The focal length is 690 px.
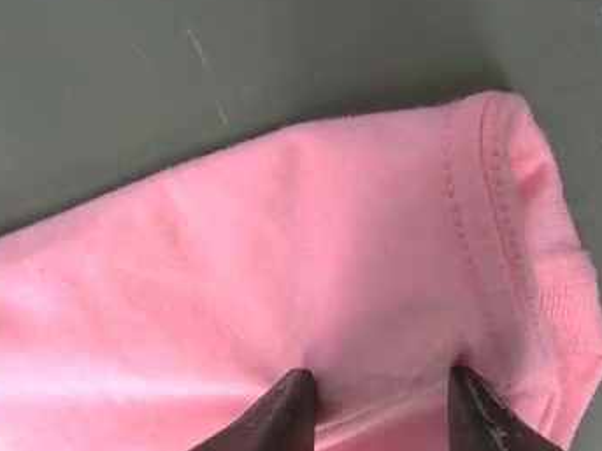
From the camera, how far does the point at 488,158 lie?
126 millimetres

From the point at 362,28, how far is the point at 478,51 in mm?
21

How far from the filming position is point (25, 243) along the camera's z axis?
15.4 cm

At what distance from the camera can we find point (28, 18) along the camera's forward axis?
5.49 inches

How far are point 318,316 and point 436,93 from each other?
51 millimetres

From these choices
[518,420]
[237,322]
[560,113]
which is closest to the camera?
[518,420]

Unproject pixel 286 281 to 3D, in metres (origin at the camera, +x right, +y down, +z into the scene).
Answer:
(-0.003, 0.012, 0.145)

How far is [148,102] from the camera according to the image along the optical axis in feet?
0.462

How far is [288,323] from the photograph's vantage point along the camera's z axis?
0.147m

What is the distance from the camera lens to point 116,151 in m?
0.146

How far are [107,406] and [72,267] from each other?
35mm

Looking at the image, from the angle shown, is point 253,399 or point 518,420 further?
point 253,399

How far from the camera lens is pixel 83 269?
15.2cm

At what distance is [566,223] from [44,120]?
0.345 feet

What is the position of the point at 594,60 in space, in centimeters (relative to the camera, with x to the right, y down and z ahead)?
(5.3, -3.0, 12.1)

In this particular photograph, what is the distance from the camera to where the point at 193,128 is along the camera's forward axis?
141 millimetres

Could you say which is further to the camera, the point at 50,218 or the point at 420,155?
the point at 50,218

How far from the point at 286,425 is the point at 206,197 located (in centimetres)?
5.3

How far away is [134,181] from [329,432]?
68 millimetres

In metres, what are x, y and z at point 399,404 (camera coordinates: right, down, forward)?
(0.022, 0.039, 0.148)

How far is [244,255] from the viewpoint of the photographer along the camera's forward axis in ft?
0.476

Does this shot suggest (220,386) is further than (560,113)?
Yes

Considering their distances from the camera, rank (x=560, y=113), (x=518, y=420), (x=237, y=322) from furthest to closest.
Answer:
(x=237, y=322)
(x=560, y=113)
(x=518, y=420)
